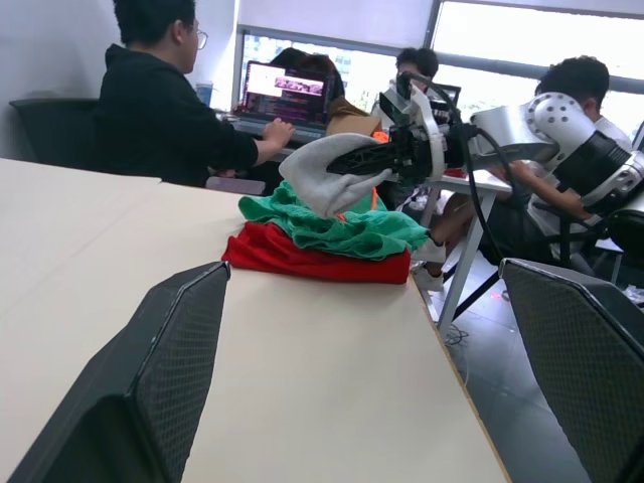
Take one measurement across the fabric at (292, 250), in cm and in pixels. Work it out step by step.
Physical size ≈ 21.8 cm
Edges: (228, 242), (409, 267)
Size in pixels = √((409 − 228)² + (267 − 242)²) = 183 px
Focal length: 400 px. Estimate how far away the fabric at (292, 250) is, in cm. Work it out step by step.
Depth = focal length × physical size / size in pixels = 400 × 21.8 / 183 = 47.7 cm
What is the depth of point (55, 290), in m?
0.355
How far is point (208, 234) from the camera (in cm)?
51.2
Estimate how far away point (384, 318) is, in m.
0.407
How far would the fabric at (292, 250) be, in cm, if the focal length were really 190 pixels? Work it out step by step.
Depth = focal length × physical size / size in pixels = 190 × 21.8 / 183 = 22.6 cm
